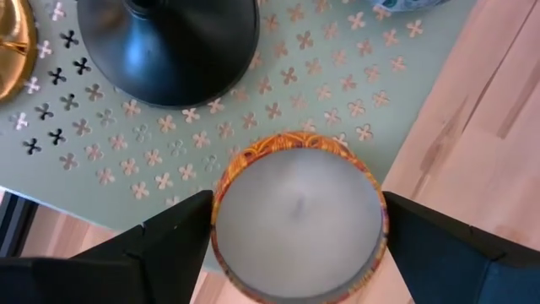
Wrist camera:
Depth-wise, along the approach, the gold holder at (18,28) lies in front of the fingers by 0.019 metres.
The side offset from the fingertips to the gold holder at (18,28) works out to 0.109 metres to the left.
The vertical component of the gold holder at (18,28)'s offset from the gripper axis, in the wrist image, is 0.065 metres up.
